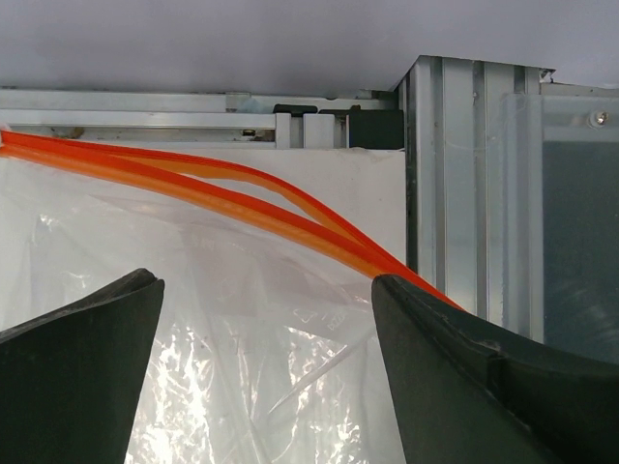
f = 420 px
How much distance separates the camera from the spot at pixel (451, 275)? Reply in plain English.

From the viewpoint of this photo, the spot at pixel (451, 275) is 28.7cm away.

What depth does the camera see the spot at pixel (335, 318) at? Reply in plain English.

The z-distance from the camera to the spot at pixel (335, 318) is 27.2cm.

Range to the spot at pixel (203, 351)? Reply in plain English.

The spot at pixel (203, 351) has a depth from the camera of 25.4cm.

